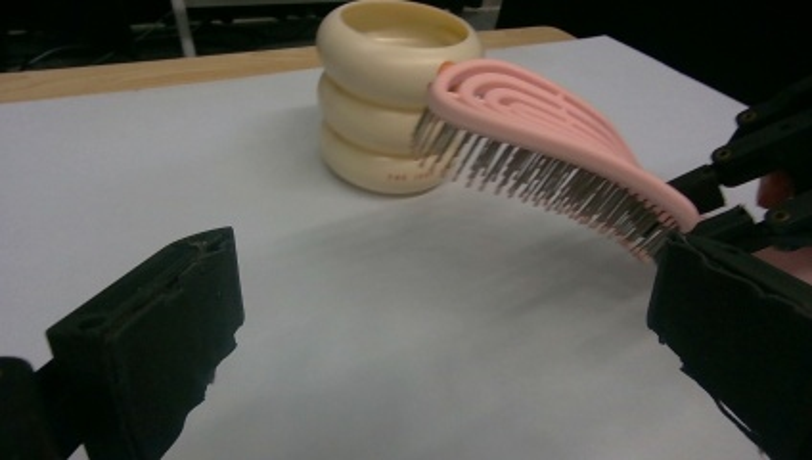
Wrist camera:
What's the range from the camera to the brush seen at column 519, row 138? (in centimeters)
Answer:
13.3 centimeters.
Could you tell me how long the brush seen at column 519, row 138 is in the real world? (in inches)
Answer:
4.2 inches.
